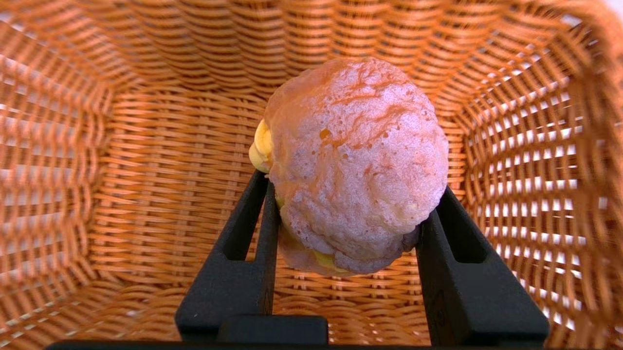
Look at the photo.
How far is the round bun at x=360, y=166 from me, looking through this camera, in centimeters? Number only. 8.3
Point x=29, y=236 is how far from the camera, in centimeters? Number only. 15.4
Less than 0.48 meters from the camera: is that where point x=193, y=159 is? Yes.
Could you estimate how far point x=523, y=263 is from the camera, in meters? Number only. 0.170
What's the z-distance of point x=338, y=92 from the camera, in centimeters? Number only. 9.0
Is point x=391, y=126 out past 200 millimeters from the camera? No.
